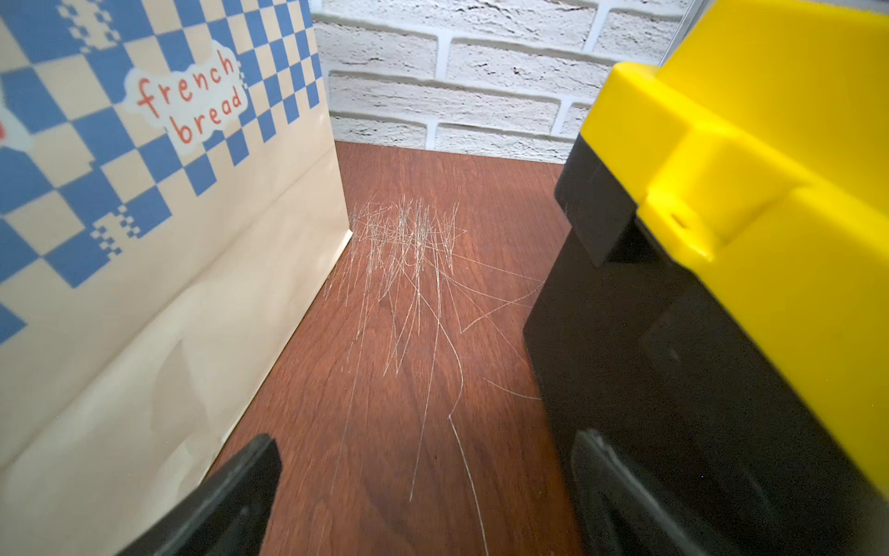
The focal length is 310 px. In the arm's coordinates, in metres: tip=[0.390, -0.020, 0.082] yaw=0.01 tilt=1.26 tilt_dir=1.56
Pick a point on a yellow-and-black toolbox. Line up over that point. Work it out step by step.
Yellow-and-black toolbox: at (722, 240)
Where the gripper would land: (419, 508)
Offset right in the picture ≈ 0.067 m
Offset up in the picture ≈ 0.029 m
Picture right, in the arm's axes = (cos(yaw), sin(yaw)) = (cos(0.01), sin(0.01)) = (1.000, 0.010)
Picture up, in the arm's axes = (-sin(yaw), cos(yaw)) = (-0.010, 1.000)
Move = offset right × picture right + offset up × picture up = 0.067 × (1.000, 0.010) + 0.029 × (-0.010, 1.000) = (0.067, 0.030) m
Goal = tip + move = (0.390, -0.020) + (0.067, 0.030) = (0.457, 0.010) m
Distance to move = √(0.067² + 0.030²) = 0.073 m
Already lined up (within 0.02 m)? 0.073 ≥ 0.02, so no
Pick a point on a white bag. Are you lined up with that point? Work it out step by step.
White bag: at (143, 240)
Where the gripper would land: (419, 508)
Offset right in the picture ≈ -0.101 m
Offset up in the picture ≈ 0.049 m
Picture right, in the arm's axes = (cos(yaw), sin(yaw)) = (cos(0.01), sin(0.01)) = (1.000, 0.010)
Picture up, in the arm's axes = (-sin(yaw), cos(yaw)) = (-0.010, 1.000)
Move = offset right × picture right + offset up × picture up = -0.101 × (1.000, 0.010) + 0.049 × (-0.010, 1.000) = (-0.101, 0.048) m
Goal = tip + move = (0.390, -0.020) + (-0.101, 0.048) = (0.289, 0.028) m
Distance to move = √((-0.101)² + 0.048²) = 0.112 m
Lined up (within 0.02 m)? 0.112 ≥ 0.02, so no
